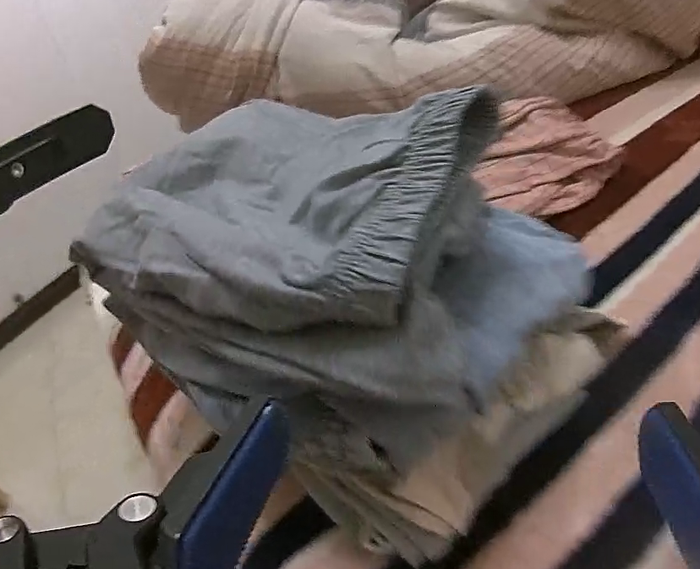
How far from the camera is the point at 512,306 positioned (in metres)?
0.236

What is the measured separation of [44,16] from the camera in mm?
1623

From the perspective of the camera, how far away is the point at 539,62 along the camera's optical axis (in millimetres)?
584

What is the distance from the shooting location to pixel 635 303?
334 mm

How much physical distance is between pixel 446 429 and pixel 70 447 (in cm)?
170.8

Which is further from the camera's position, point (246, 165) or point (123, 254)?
point (246, 165)

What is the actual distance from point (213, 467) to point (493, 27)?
26.65 inches

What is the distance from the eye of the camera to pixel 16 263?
1997mm

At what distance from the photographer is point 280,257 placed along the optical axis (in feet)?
0.701

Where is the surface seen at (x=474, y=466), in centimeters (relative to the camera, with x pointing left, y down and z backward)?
(-5.5, 8.5, -22.7)

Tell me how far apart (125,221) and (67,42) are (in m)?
1.976

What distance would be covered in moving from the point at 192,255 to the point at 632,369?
26.8 cm

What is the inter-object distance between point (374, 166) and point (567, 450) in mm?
189

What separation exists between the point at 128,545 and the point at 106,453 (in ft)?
5.285

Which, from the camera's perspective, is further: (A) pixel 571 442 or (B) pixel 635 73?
(B) pixel 635 73

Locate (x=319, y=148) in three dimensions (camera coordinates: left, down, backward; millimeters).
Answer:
(24, -97, -367)

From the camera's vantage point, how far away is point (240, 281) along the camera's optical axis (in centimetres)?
21.5

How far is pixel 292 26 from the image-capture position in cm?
59.6

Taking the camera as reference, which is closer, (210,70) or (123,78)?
(210,70)

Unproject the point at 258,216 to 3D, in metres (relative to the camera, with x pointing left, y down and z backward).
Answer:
(0.057, -0.041, -0.315)

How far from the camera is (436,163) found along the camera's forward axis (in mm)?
214

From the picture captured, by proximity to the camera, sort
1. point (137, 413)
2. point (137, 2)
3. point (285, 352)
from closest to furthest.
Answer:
point (285, 352) < point (137, 413) < point (137, 2)

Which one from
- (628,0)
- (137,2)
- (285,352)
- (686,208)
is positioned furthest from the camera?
(137,2)
